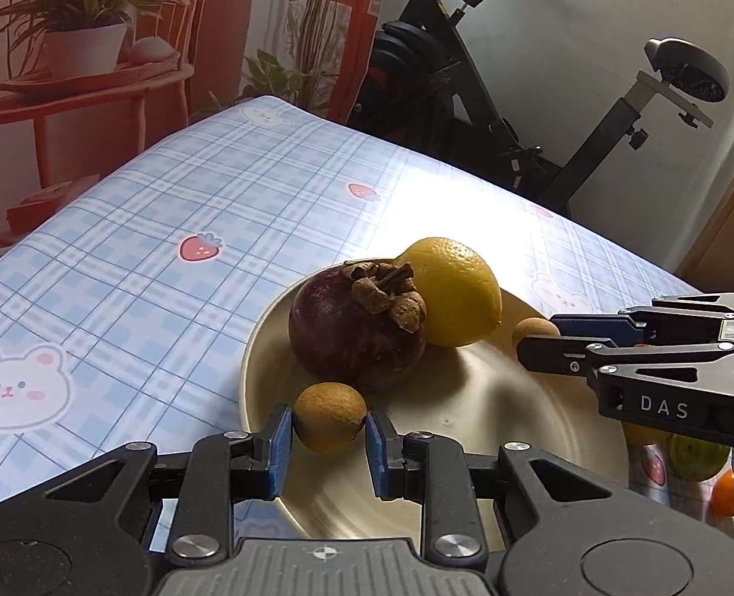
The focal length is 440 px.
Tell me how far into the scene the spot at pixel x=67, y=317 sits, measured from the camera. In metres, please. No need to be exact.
0.20
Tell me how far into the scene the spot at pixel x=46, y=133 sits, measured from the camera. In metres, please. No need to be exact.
0.53
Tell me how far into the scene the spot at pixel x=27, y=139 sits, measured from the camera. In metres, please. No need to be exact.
0.51
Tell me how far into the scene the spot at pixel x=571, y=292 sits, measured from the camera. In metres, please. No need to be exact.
0.36
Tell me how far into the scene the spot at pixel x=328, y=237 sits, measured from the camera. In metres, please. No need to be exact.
0.31
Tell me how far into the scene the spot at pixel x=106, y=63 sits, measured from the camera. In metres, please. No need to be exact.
0.54
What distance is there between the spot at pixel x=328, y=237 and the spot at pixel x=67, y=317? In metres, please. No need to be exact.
0.18
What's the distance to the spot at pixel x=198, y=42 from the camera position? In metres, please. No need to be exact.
0.66
